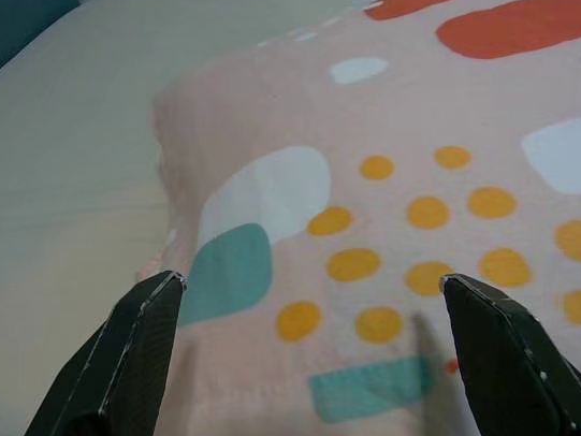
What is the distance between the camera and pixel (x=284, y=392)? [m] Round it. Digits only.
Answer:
0.13
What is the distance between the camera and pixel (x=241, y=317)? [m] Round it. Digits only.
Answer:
0.15
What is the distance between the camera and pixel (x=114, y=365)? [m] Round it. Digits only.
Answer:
0.07
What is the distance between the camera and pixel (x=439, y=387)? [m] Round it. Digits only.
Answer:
0.12
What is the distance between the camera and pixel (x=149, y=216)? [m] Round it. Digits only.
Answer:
0.41
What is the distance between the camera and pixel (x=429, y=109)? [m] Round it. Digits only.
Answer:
0.18
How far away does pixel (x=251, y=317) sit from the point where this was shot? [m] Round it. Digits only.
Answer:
0.15
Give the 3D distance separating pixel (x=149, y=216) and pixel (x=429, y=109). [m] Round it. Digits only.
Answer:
0.30
